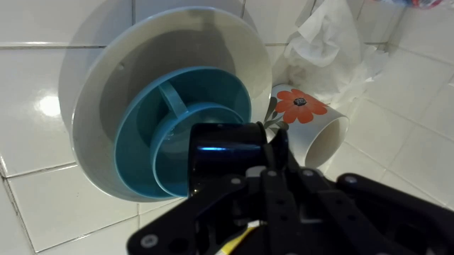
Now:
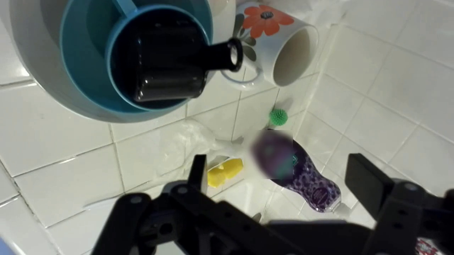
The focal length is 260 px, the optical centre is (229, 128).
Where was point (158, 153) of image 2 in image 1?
hidden
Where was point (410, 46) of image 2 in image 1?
[434, 127]
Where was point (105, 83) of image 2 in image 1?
[145, 169]
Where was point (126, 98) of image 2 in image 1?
[165, 188]
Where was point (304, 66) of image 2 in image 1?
[333, 149]
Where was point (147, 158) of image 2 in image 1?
hidden
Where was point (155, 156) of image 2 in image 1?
hidden
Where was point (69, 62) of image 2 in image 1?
[118, 157]
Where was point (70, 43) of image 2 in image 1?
[122, 139]
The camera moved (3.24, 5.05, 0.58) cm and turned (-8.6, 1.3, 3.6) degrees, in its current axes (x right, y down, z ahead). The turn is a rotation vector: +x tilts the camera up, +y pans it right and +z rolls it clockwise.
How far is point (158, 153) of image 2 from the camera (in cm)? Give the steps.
In image 1: hidden, so can't triangulate
Depth ~ 41.9 cm
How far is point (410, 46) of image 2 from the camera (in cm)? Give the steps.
In image 1: (434, 127)
Lens distortion: small
Corrected for the turn = (434, 127) rotated by (8.6, -1.3, -3.6) degrees = (426, 75)
Parallax in y = 75 - 46 = 29 px
Pixels from centre = 75 - 128 = -53 px
Depth = (focal length * move down - pixels from centre * move ahead) / parallax = (260 * 5.05 - (-53) * 0.58) / 29 = (1313 - (-30.74)) / 29 = 1343.74 / 29 = 46.3 cm
